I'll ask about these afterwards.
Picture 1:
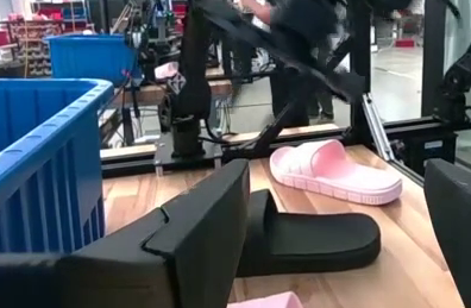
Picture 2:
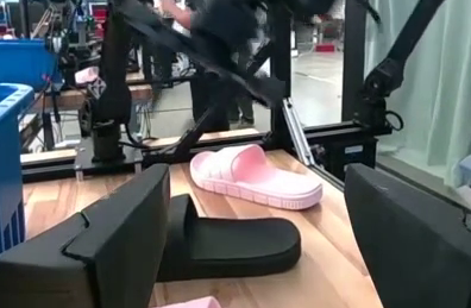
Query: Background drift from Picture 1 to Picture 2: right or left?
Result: left
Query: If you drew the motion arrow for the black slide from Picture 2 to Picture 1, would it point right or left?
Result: right
